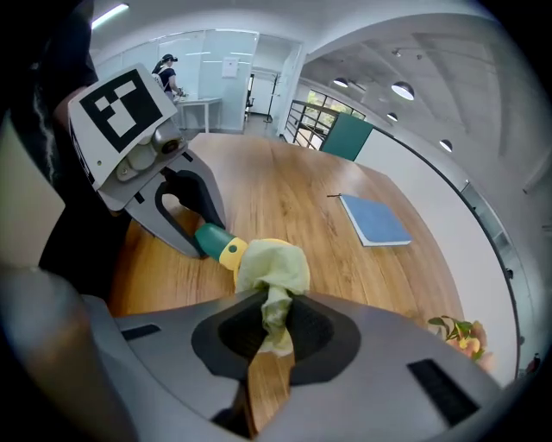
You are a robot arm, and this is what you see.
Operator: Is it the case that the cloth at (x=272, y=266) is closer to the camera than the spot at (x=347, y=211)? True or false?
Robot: true
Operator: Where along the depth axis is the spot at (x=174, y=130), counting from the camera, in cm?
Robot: Around 8.5 cm.
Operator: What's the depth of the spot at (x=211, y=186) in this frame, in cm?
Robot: It's about 15.4 cm away.
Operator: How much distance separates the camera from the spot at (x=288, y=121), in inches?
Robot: About 121.2 in from the camera.
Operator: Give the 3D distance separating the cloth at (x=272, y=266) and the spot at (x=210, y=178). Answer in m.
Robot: They're about 0.135 m apart.
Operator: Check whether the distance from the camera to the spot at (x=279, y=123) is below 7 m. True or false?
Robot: true
